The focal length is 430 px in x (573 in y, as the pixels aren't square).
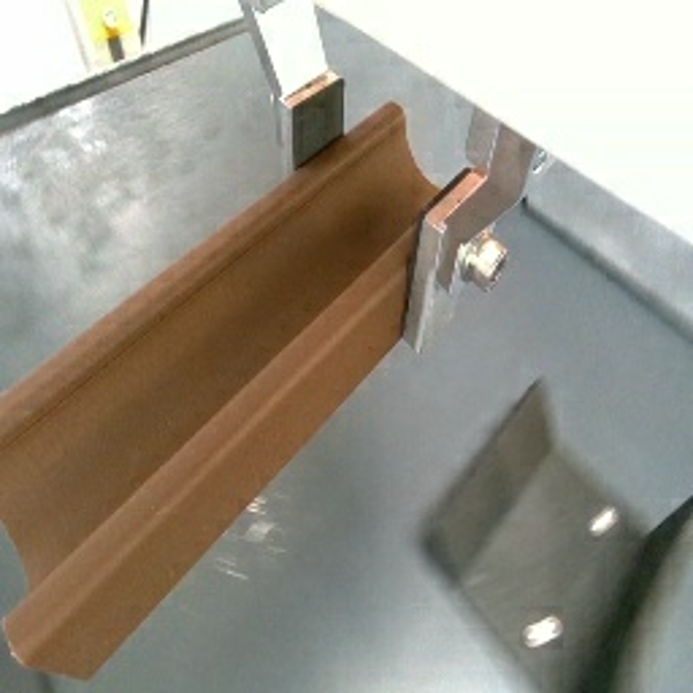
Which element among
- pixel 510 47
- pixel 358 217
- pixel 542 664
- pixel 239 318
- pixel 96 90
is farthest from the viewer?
pixel 96 90

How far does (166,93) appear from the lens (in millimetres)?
283

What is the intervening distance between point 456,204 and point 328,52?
286mm

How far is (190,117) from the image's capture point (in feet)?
0.951

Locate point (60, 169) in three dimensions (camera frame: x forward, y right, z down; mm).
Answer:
(251, -166, -81)

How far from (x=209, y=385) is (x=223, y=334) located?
0.012m

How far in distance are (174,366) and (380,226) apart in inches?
3.05

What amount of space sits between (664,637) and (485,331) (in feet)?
0.642

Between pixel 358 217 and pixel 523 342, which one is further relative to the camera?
pixel 523 342

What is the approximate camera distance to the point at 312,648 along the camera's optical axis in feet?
0.812

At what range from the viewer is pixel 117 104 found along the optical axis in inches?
10.54

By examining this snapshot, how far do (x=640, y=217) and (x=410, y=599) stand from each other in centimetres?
34.3

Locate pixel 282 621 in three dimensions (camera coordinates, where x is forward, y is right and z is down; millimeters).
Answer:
(254, -33, 123)

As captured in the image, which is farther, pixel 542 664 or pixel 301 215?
pixel 542 664

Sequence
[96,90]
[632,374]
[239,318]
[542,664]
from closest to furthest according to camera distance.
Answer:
[239,318], [542,664], [96,90], [632,374]

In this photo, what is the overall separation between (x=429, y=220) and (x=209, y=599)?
9.04 inches

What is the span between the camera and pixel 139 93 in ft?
0.900

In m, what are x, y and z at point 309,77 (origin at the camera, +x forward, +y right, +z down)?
(0.137, -0.009, -0.066)

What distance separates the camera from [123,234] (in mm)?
266

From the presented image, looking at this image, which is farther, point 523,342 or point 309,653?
point 523,342

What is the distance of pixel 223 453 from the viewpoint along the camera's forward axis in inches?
3.88

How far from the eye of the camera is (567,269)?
16.22 inches

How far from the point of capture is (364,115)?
1.188 ft
